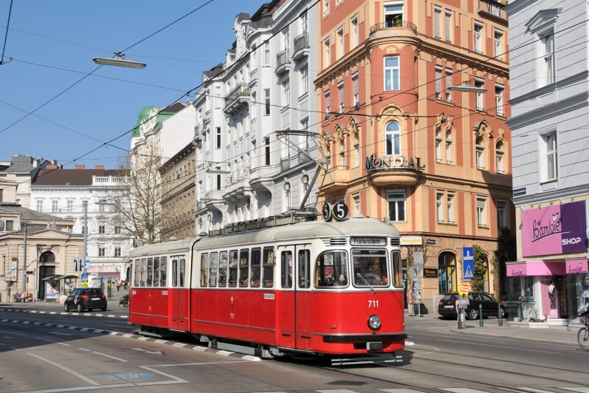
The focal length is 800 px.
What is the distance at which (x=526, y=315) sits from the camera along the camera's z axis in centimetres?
3178

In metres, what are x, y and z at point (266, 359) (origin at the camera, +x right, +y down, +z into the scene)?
(-0.62, 3.61, 17.79)

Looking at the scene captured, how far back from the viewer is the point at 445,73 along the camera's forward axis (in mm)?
44472

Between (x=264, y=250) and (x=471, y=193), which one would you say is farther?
(x=471, y=193)

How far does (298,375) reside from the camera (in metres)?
14.5

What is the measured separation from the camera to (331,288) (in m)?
15.8

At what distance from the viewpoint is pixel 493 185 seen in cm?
4712

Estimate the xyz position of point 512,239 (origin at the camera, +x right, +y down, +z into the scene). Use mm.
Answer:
(12985, 2550, 47624)

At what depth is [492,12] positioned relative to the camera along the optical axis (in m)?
47.9

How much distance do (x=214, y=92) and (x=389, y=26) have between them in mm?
28010

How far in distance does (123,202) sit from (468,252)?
119 feet

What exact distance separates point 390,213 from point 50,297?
46350mm

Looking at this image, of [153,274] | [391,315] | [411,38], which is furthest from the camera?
[411,38]

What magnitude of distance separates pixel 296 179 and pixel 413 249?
11.2 m

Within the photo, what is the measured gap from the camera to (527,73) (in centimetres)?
3216

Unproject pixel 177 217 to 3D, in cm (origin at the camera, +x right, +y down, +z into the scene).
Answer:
(-1027, 184, 6998)

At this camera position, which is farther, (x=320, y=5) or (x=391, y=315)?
(x=320, y=5)

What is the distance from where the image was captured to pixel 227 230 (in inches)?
811

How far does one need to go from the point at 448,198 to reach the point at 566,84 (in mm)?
15321

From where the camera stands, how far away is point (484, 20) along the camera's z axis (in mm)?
47283

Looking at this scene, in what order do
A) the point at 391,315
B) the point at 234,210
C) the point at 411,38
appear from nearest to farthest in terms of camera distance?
the point at 391,315, the point at 411,38, the point at 234,210

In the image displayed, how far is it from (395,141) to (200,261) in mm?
22712

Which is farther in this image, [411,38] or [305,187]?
[305,187]
